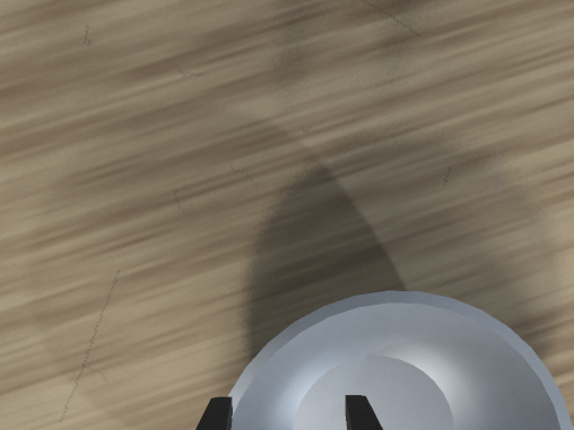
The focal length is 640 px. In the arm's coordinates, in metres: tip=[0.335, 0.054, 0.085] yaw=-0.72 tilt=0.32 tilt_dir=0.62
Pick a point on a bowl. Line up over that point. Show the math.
Bowl: at (429, 405)
Where the gripper would land: (278, 360)
Offset right in the image ≈ 0.044 m
Offset up in the image ≈ -0.018 m
Image right, in the arm's axes = (cos(yaw), sin(yaw)) = (cos(-0.72), sin(-0.72)) = (0.752, -0.659)
Image up, in the arm's axes = (-sin(yaw), cos(yaw)) = (0.659, 0.752)
Move = offset right × image right + offset up × image up = 0.044 × (0.752, -0.659) + (-0.018) × (0.659, 0.752) = (0.021, -0.043) m
Target = tip + move = (0.335, 0.054) + (0.021, -0.043) = (0.356, 0.011) m
Distance to move = √(0.021² + (-0.043)²) = 0.048 m
Lined up already (within 0.02 m)? 0.048 ≥ 0.02, so no
